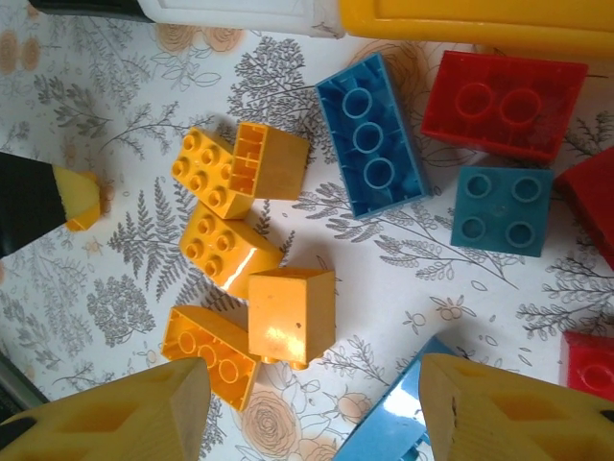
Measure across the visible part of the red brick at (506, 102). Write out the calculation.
Actual size ≈ 4.8 cm
Edges: (432, 88), (571, 115)
Size in pixels = √((571 - 432)² + (115 - 88)²) = 142 px
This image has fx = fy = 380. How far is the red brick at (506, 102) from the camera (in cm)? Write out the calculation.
Depth = focal length × actual size / size in pixels = 380 × 4.8 / 142 = 12.8 cm
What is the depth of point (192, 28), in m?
0.232
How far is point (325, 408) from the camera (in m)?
0.196
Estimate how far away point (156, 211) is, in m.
0.251
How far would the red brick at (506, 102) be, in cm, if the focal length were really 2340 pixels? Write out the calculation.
Depth = focal length × actual size / size in pixels = 2340 × 4.8 / 142 = 79.1 cm
